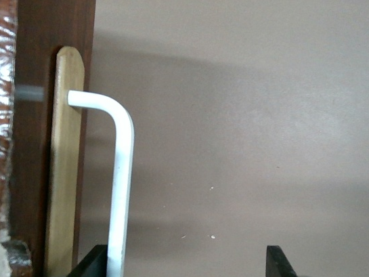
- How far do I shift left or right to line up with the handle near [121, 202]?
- left by 30 millimetres
